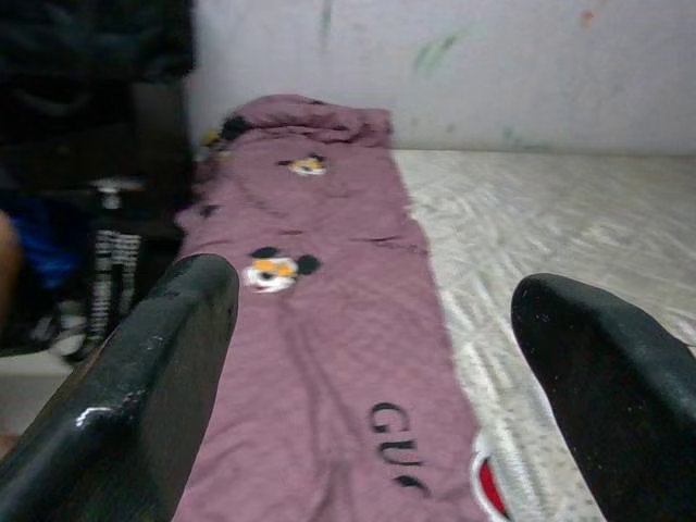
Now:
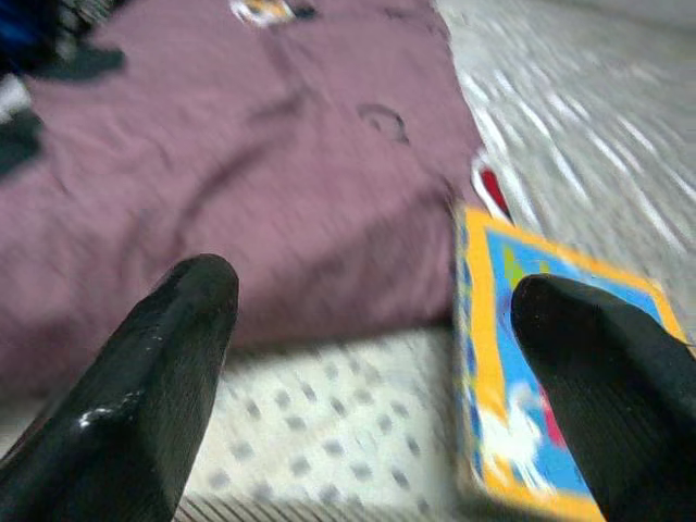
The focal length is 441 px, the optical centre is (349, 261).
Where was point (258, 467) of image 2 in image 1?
out of view
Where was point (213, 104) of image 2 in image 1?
[253, 445]
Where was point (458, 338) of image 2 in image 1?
out of view
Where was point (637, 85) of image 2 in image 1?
[599, 254]
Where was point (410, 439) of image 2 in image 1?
out of view
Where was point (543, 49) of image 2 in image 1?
[511, 229]
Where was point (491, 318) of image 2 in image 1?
out of view
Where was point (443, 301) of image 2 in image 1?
out of view
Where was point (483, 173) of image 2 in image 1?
[480, 471]
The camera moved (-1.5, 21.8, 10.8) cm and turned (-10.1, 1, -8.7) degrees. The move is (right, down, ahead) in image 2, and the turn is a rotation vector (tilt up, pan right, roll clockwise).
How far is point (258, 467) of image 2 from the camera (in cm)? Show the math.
Match in image 1: out of view, so can't triangulate
Depth ≈ 19.2 cm
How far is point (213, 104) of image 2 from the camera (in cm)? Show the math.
Match in image 1: (253, 445)
Lens distortion: small
Corrected for the turn = (253, 445) rotated by (10.1, -1, 8.7) degrees = (230, 344)
Shift in y = 344 - 104 = 240 px
Pixels from centre = 344 - 261 = 83 px
Depth = (focal length · move down - pixels from centre · move ahead) / shift = (441 · 21.8 - 83 · 10.8) / 240 = (9613.8 - 896.4) / 240 = 8717.4 / 240 = 36.3 cm
